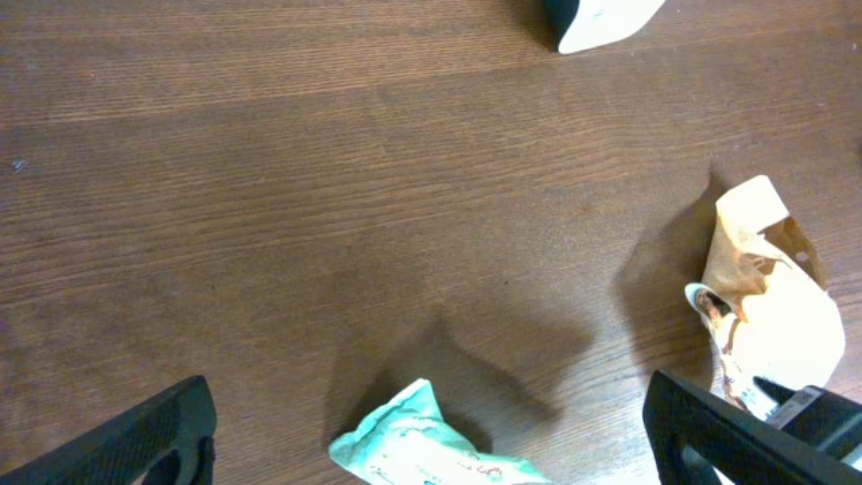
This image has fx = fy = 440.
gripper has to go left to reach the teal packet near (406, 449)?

Yep.

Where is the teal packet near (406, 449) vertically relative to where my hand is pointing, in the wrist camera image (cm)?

Down: 15.4 cm.

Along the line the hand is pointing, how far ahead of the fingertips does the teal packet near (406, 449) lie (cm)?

Approximately 10.9 cm.

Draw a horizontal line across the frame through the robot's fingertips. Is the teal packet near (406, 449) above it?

Nope.

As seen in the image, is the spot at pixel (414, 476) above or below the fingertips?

Below.

